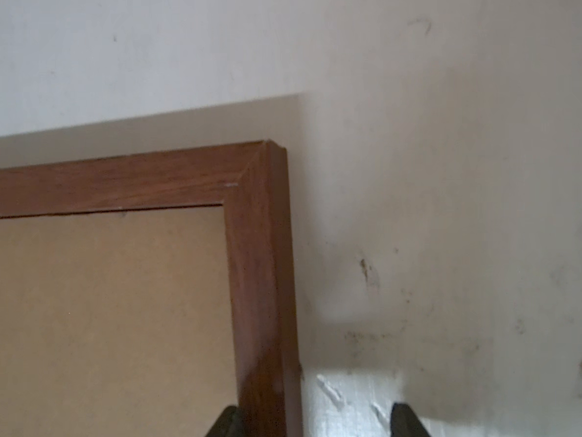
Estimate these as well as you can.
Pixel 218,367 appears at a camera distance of 0.11 m.
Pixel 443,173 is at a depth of 0.09 m.
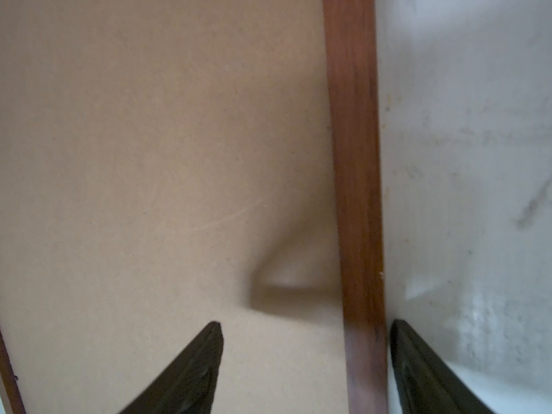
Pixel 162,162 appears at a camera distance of 0.12 m.
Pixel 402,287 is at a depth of 0.09 m.
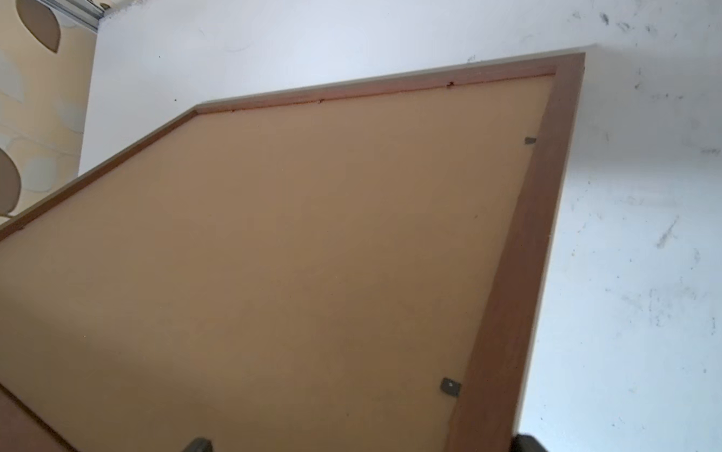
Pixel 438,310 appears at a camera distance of 0.13 m.
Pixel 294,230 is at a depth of 0.18 m.
